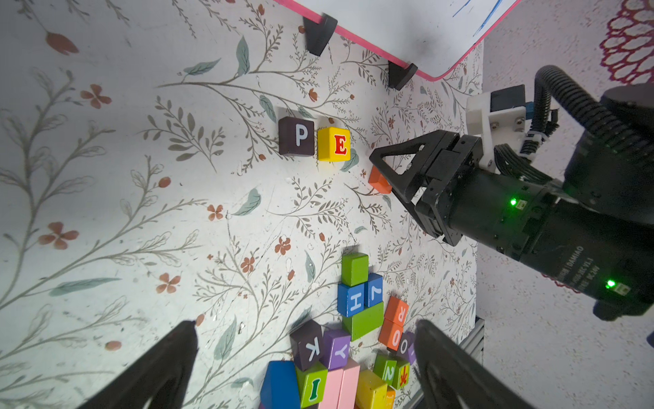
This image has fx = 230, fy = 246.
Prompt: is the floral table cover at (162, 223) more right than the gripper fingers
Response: No

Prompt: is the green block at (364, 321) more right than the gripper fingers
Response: Yes

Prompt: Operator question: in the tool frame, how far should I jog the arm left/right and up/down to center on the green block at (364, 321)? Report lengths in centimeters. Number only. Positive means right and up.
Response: (5.8, -15.3)

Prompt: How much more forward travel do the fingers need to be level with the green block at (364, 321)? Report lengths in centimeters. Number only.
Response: 12.0

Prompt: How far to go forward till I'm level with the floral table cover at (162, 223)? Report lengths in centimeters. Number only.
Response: 7.2

